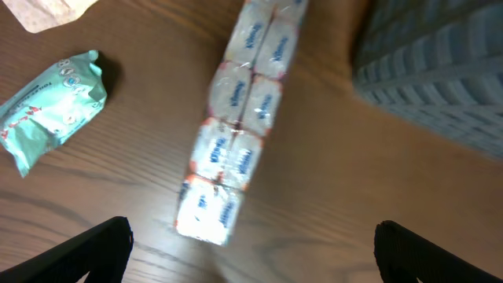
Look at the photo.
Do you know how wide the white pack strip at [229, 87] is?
3.4 cm.

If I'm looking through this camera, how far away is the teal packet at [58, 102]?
23.2 cm.

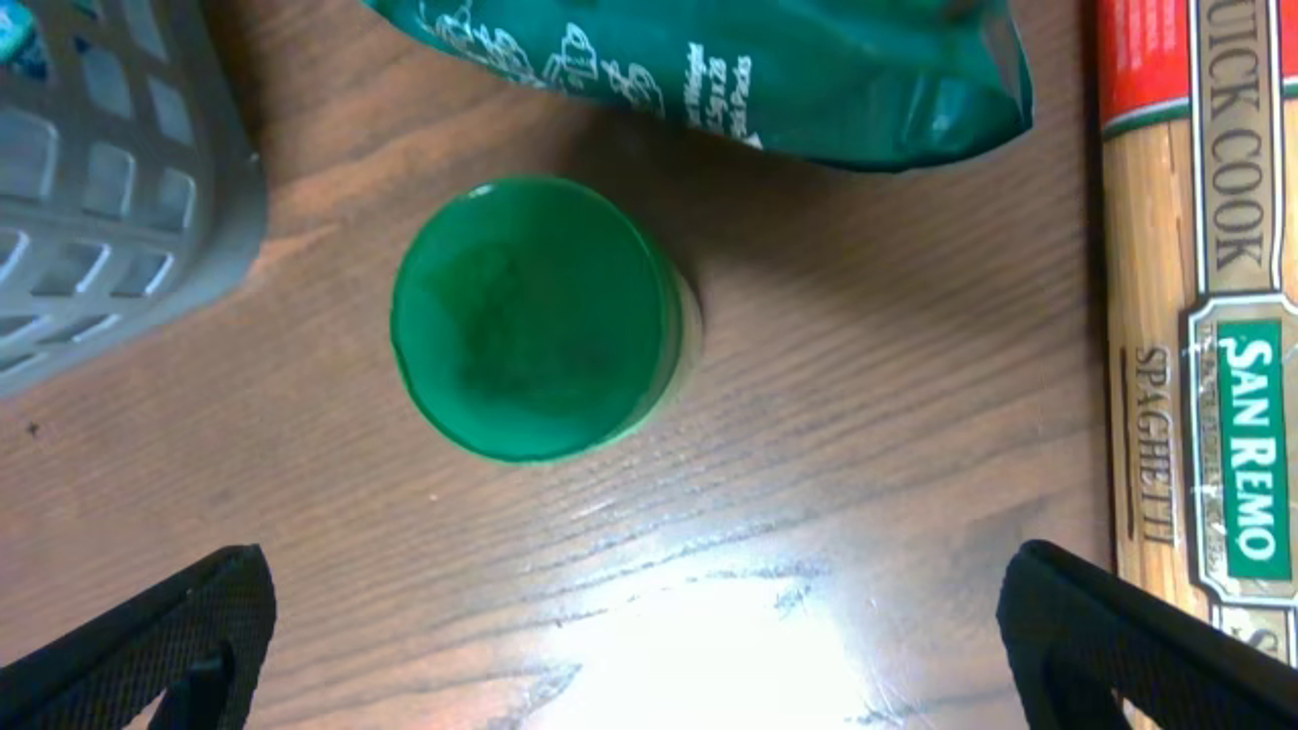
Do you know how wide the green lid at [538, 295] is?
6.6 cm.

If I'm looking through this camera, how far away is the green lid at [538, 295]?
14.6 cm.

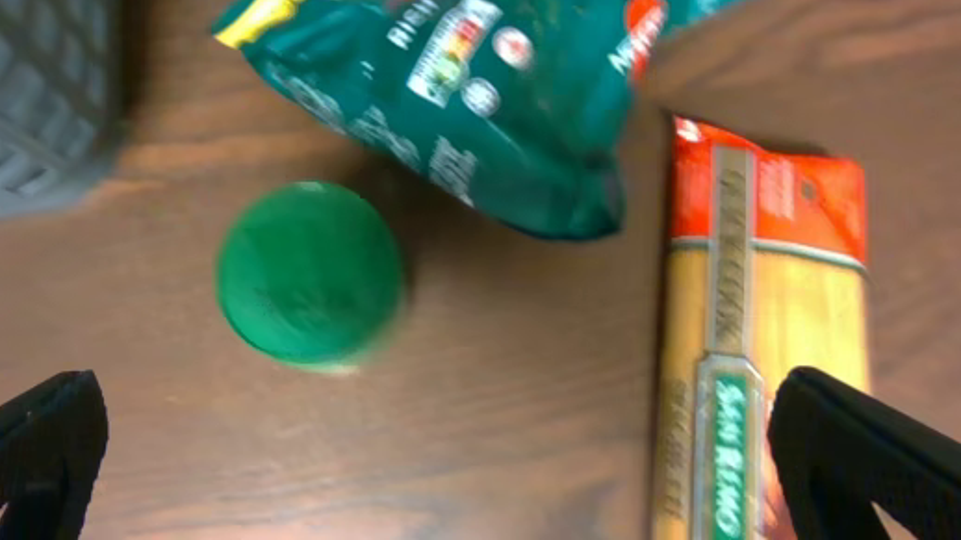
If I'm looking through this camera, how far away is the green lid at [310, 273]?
21.3 cm.

